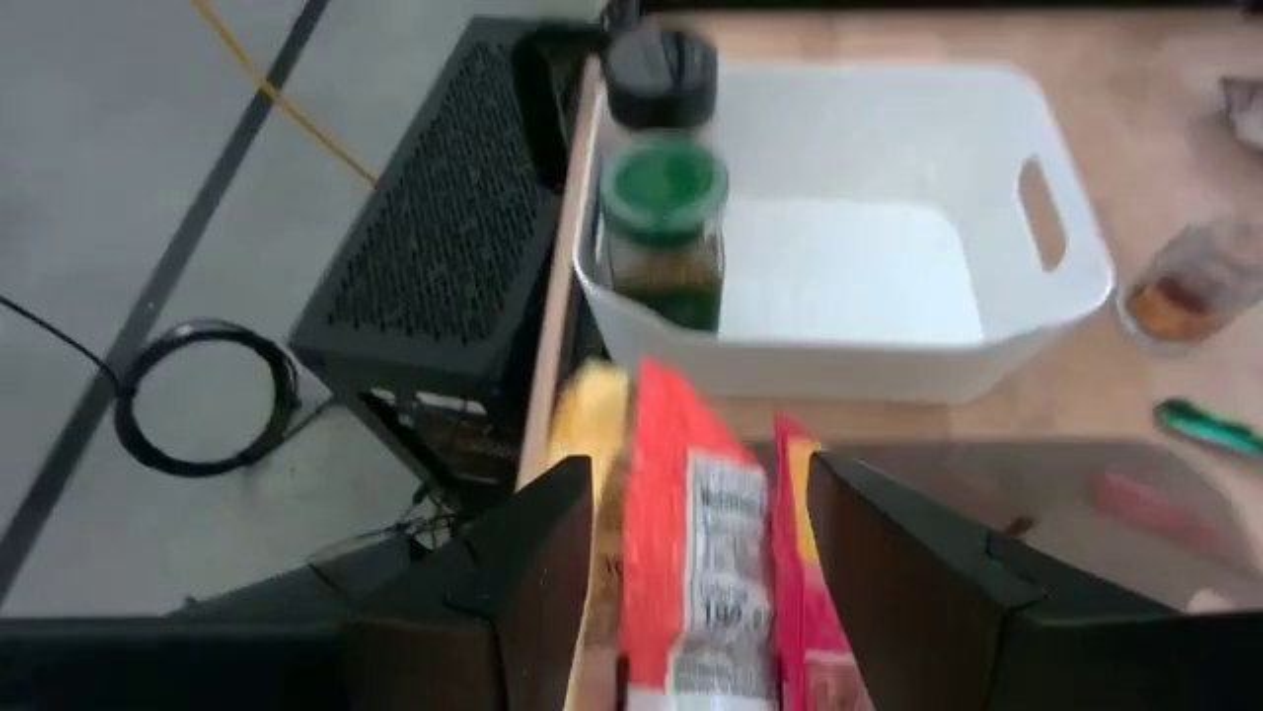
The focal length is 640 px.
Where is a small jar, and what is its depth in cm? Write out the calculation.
Position in the image: (664, 178)
Endpoints: (658, 312), (666, 139)
Span in pixels = √((666 - 658)² + (312 - 139)²) = 173 px
Actual span ≈ 6.1 cm
Distance = focal length × actual span / span in pixels = 640 × 6.1 / 173 = 22.6 cm
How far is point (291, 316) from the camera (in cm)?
137.7
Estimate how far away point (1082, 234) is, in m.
0.237
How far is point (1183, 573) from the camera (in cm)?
24.5
